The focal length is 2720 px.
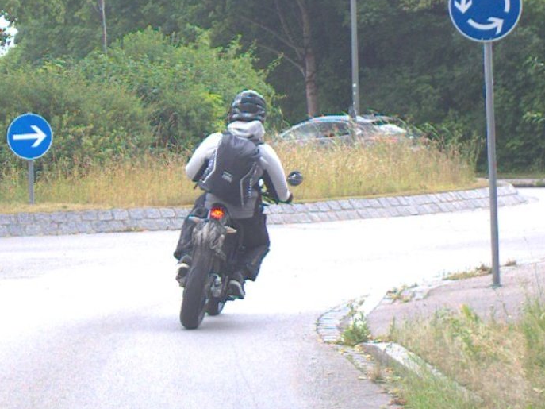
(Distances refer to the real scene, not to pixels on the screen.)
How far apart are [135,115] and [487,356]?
23.2m

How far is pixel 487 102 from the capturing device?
65118 mm

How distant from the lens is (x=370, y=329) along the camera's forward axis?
20331 mm

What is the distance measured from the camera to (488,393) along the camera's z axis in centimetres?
1366

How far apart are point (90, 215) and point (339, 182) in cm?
452

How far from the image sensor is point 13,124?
38395mm

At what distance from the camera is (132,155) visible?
38.7 metres

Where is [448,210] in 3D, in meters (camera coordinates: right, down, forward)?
(2.43, 0.08, 37.95)

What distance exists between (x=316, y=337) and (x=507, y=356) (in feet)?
9.20

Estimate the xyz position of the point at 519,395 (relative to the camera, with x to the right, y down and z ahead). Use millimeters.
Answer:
(1293, 991, 14416)

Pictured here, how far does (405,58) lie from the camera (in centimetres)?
6762

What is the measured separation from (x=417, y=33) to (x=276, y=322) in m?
46.1

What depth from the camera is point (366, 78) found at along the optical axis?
6918cm

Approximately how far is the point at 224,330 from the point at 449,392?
6.68 m

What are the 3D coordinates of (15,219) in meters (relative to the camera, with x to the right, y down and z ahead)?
(-3.22, 0.19, 33.98)

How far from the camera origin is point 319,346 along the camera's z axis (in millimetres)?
18429

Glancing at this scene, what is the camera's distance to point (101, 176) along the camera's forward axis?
36552mm
